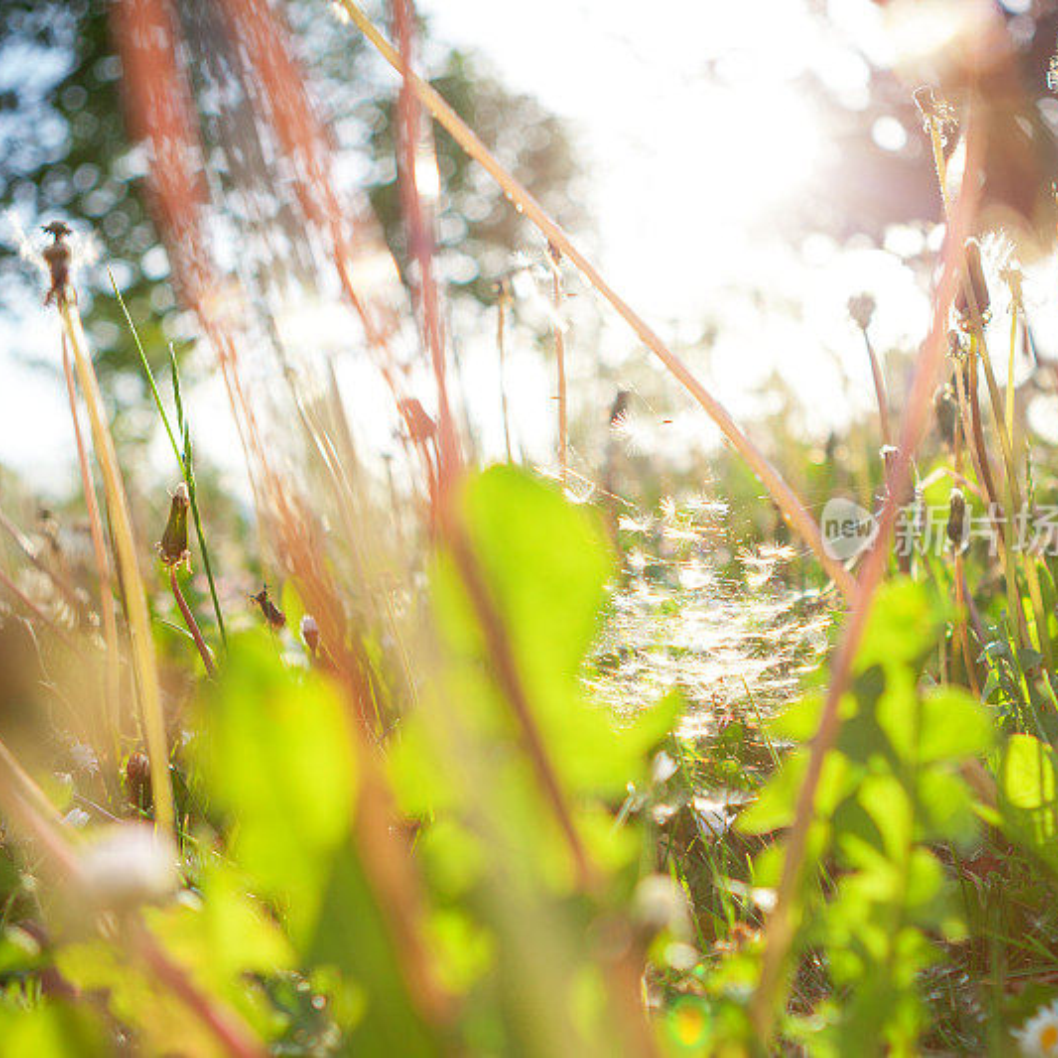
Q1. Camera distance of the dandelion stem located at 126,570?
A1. 35.7 cm.

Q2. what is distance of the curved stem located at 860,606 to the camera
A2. 27.3 cm.

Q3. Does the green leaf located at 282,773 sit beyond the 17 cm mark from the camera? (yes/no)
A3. Yes.

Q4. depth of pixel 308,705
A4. 21.9 cm.

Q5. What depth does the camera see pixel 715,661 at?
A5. 45.8 cm.

